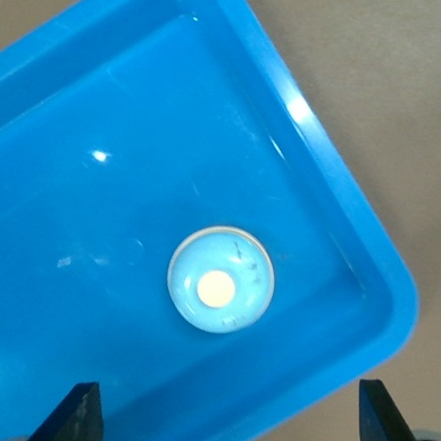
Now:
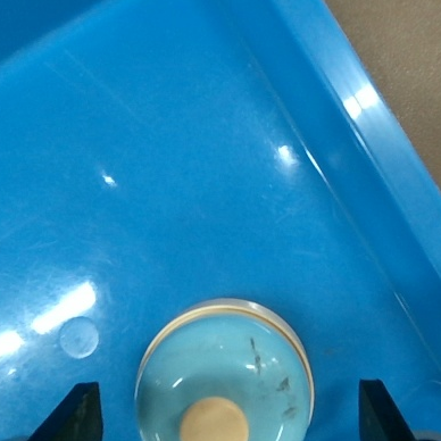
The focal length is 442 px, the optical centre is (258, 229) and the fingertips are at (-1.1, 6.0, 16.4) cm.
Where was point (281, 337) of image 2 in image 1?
[252, 243]
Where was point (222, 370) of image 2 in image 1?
[219, 258]
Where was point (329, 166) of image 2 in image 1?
[282, 144]
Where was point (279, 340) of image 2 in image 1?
[251, 245]
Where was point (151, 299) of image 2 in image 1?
[176, 224]
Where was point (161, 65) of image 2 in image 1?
[177, 81]
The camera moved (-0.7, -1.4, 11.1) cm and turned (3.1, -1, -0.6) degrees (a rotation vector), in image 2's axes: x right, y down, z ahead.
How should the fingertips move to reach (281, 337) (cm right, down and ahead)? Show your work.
Match in image 1: (252, 243)
Lens distortion: small
Corrected for the turn = (252, 243) rotated by (-3.1, 1, 0.6) degrees = (259, 267)
Disparity in y = 267 - 337 = -70 px
Pixels from centre = 267 - 229 = 38 px
Depth = (focal length * move down - pixels from centre * move ahead) / disparity = (442 * (-1.4) - 38 * 11.1) / (-70) = (-618.8 - 421.8) / (-70) = -1040.6 / (-70) = 14.9 cm
Right of the camera = (x - centre x) * depth / focal length = (281 - 258) * 14.9 / 442 = 0.8 cm
Down from the camera = (y - centre y) * depth / focal length = (337 - 229) * 14.9 / 442 = 3.6 cm
From the fingertips = (right, down, depth) - fingertips = (0.8, 3.6, 14.9) - (-1.1, 6.0, 16.4) = (1.9, -2.4, -1.5) cm
Would the fingertips close on that exact spot? no
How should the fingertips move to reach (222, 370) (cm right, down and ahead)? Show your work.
Match in image 1: (219, 258)
Lens distortion: small
Corrected for the turn = (219, 258) rotated by (-3.1, 1, 0.6) degrees = (226, 282)
Disparity in y = 282 - 370 = -88 px
Pixels from centre = 282 - 229 = 53 px
Depth = (focal length * move down - pixels from centre * move ahead) / disparity = (442 * (-1.4) - 53 * 11.1) / (-88) = (-618.8 - 588.3) / (-88) = -1207.1 / (-88) = 13.7 cm
Right of the camera = (x - centre x) * depth / focal length = (222 - 258) * 13.7 / 442 = -1.1 cm
Down from the camera = (y - centre y) * depth / focal length = (370 - 229) * 13.7 / 442 = 4.4 cm
From the fingertips = (right, down, depth) - fingertips = (-1.1, 4.4, 13.7) - (-1.1, 6.0, 16.4) = (0.0, -1.6, -2.7) cm
Would the fingertips close on that exact spot? no
